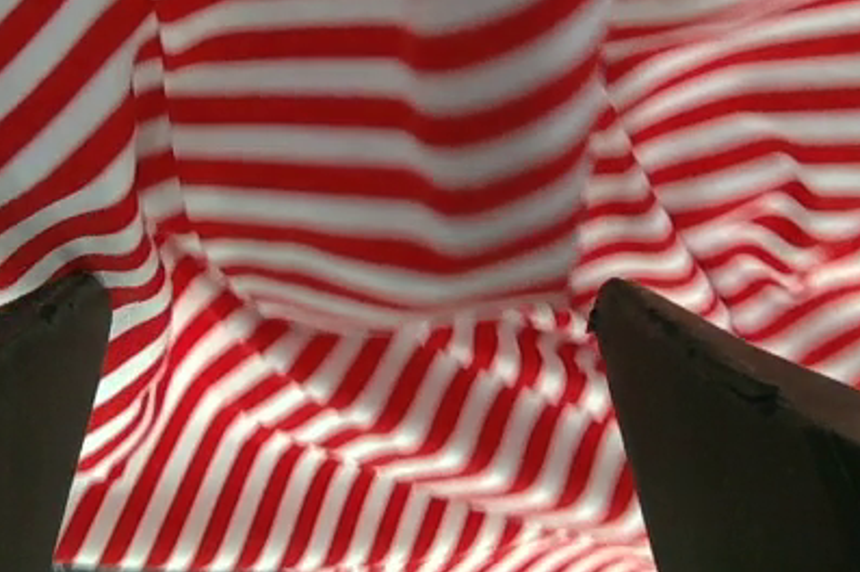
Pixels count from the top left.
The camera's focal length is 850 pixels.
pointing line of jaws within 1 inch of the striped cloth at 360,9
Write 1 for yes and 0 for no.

0

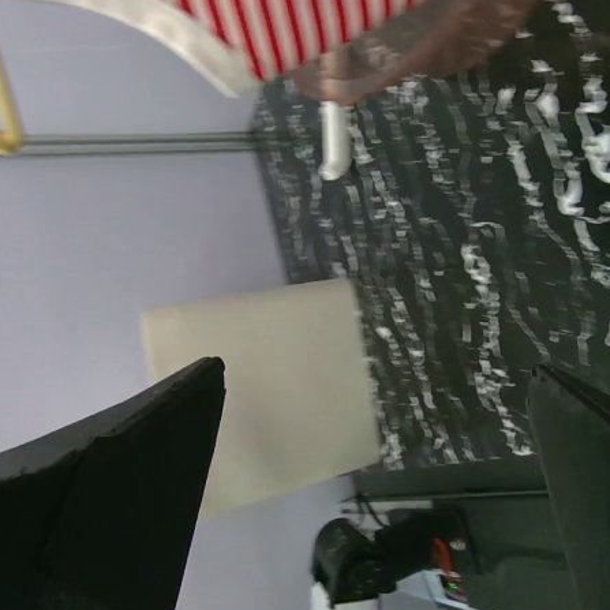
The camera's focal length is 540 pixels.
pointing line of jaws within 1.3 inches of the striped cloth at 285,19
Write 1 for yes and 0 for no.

0

